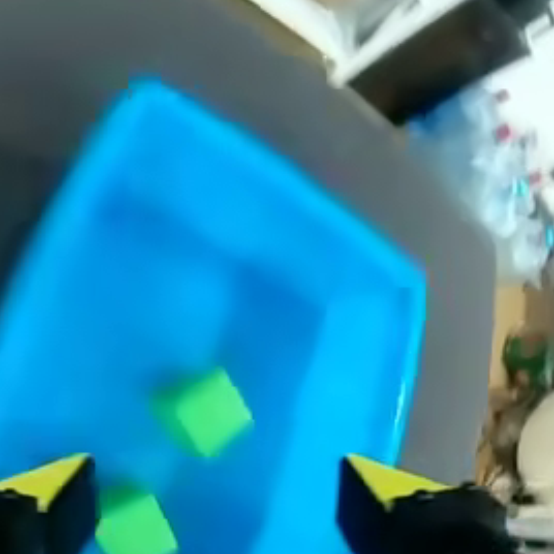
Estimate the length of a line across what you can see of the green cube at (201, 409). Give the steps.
True size ≈ 3.3 cm
Edges: (184, 382), (226, 446)
Size in pixels = sqrt((226 - 184)^2 + (446 - 382)^2) = 77 px
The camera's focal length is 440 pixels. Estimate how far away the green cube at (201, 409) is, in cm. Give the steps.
Depth = focal length * true size / size in pixels = 440 * 3.3 / 77 = 18.9 cm
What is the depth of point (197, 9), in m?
0.26
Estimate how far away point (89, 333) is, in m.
0.19
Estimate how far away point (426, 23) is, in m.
1.06
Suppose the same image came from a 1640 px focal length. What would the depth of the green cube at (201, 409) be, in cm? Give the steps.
Depth = focal length * true size / size in pixels = 1640 * 3.3 / 77 = 70.3 cm
